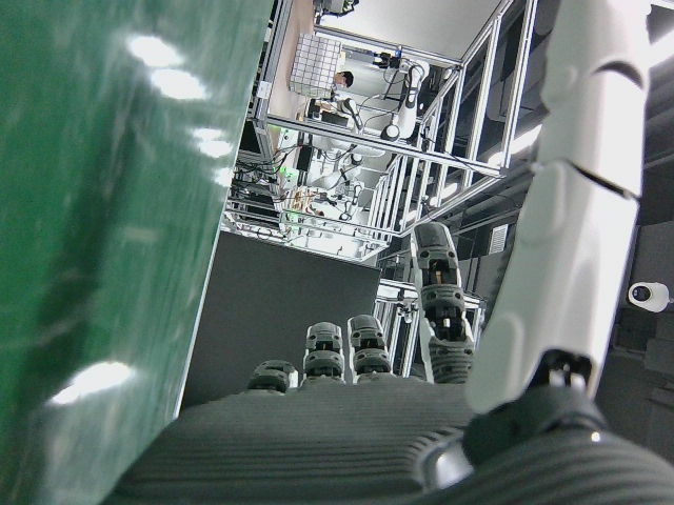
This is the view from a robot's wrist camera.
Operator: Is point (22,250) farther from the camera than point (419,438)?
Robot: Nope
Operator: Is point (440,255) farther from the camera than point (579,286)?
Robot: Yep
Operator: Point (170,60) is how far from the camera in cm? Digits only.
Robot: 15.3
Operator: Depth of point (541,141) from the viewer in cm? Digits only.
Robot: 17.0
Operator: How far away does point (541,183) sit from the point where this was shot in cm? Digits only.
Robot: 16.1
